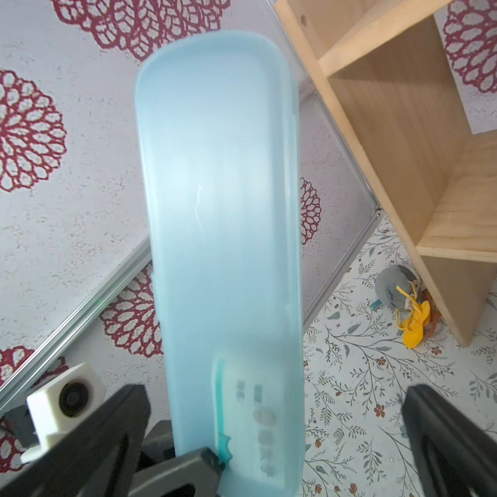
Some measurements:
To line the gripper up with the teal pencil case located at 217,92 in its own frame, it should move 28 millimeters left and 89 millimeters up.
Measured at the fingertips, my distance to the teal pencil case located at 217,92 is 122 millimeters.
